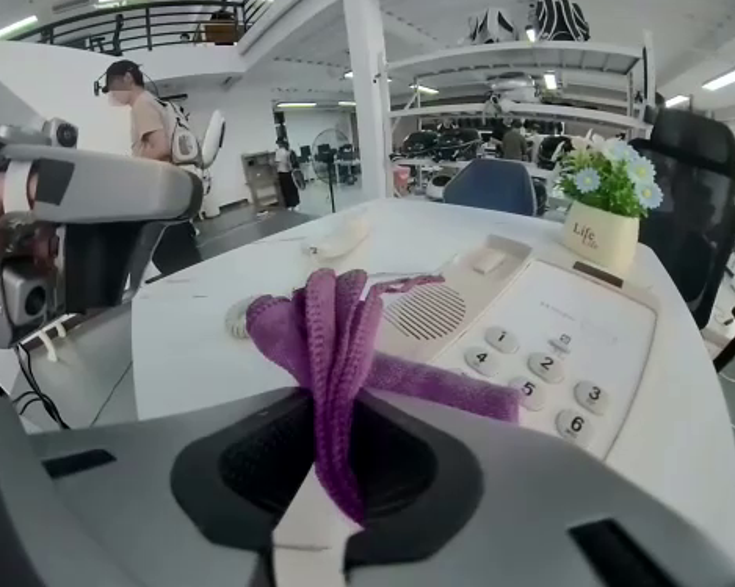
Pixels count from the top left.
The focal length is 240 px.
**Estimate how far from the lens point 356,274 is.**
10.9cm.

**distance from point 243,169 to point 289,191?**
Best guess: 114.2cm.

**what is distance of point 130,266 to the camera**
Somewhere near 9.0cm.

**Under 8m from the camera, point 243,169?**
Yes.

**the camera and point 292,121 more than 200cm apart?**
Yes.

